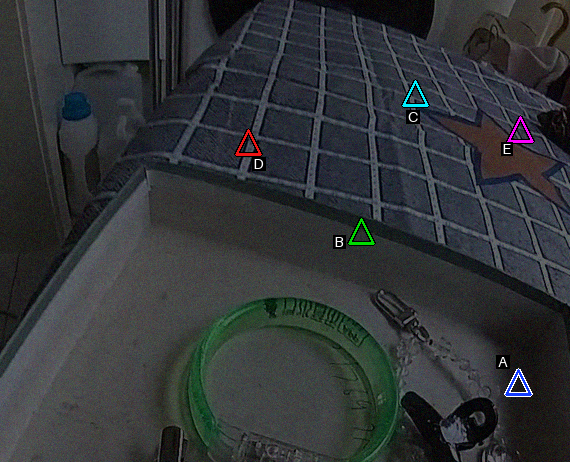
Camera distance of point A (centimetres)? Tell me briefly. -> Roughly 19.9 cm from the viewpoint.
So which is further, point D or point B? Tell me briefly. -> That would be point D.
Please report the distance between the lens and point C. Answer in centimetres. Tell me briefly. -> Roughly 42.3 cm.
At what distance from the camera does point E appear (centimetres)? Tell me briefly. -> Roughly 44.2 cm from the viewpoint.
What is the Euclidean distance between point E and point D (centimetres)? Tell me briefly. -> Close to 30.4 cm.
